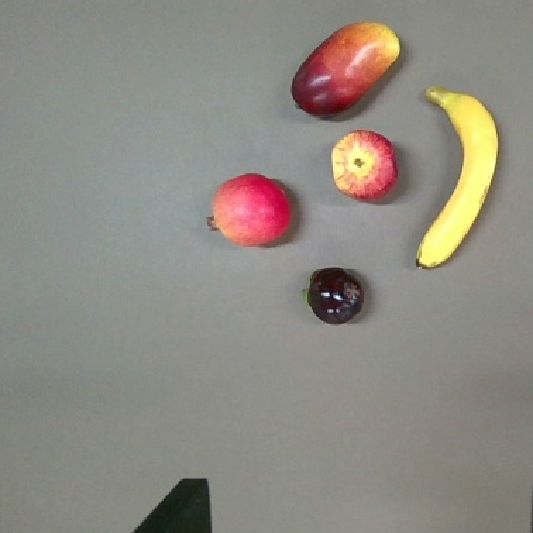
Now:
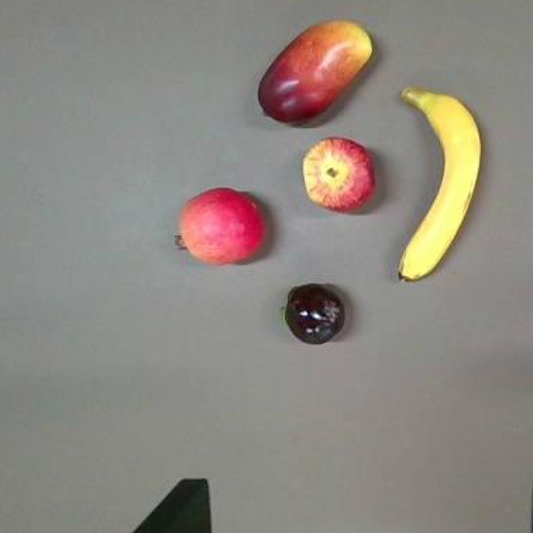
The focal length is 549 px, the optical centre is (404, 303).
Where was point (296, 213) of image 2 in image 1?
[322, 201]
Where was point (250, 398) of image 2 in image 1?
[269, 374]
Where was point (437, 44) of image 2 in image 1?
[461, 47]
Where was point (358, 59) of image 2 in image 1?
[387, 59]
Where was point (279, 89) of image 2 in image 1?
[312, 84]
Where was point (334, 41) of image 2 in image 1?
[366, 41]
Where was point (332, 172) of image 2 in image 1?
[358, 162]
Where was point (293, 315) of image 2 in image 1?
[316, 295]
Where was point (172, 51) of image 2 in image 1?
[212, 45]
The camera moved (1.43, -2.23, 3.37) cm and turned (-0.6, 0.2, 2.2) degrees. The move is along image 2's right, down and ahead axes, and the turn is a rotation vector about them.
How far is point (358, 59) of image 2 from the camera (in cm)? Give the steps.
In image 1: (387, 59)
Lens distortion: small
Without the rotation = (387, 59) rotated by (0.6, -0.2, -2.2) degrees = (375, 53)
Parallax in x = 375 − 358 = 17 px
Pixels from centre = 375 − 404 = -29 px
Depth = (focal length × move right − pixels from centre × move ahead) / parallax = (549 × 1.43 − (-29) × 3.37) / 17 = (785.07 − (-97.73)) / 17 = 882.8 / 17 = 51.9 cm
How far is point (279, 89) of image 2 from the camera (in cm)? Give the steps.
In image 1: (312, 84)
Lens distortion: small
Without the rotation = (312, 84) rotated by (0.6, -0.2, -2.2) degrees = (301, 81)
Parallax in x = 301 − 279 = 22 px
Pixels from centre = 301 − 404 = -103 px
Depth = (focal length × move right − pixels from centre × move ahead) / parallax = (549 × 1.43 − (-103) × 3.37) / 22 = (785.07 − (-347.11)) / 22 = 1132.18 / 22 = 51.5 cm
